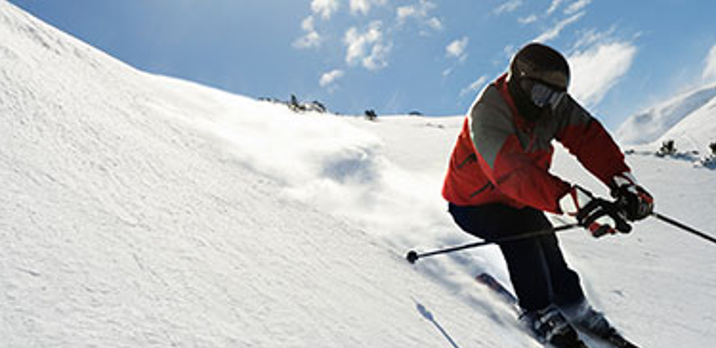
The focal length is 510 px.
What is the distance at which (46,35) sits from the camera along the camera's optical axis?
4559 millimetres

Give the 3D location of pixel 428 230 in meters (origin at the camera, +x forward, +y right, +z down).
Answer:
(4.62, 0.60, 0.48)

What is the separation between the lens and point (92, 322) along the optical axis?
4.57ft

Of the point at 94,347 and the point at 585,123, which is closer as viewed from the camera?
the point at 94,347

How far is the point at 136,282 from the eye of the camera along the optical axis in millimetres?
1704

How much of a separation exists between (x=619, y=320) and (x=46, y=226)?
380cm

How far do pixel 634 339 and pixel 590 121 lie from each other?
4.96 feet

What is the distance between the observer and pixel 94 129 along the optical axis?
114 inches

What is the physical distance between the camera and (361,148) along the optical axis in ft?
22.4

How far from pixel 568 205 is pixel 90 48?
22.8 ft

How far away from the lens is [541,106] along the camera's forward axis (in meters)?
3.46

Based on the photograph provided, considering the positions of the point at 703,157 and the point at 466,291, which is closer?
the point at 466,291

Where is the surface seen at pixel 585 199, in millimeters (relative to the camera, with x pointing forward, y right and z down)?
(3121, 1331, 137)

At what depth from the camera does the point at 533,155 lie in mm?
3584

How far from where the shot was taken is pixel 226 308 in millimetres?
1855

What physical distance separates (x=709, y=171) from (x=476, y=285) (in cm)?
659

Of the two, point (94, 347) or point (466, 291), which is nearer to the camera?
point (94, 347)

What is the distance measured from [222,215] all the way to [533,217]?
2070 millimetres

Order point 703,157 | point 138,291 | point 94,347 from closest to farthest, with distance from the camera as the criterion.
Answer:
point 94,347 → point 138,291 → point 703,157

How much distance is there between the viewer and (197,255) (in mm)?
2154

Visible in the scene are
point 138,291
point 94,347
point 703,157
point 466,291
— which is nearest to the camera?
point 94,347

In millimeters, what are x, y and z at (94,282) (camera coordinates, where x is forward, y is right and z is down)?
(1563, -831, 331)

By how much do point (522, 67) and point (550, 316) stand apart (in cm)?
156
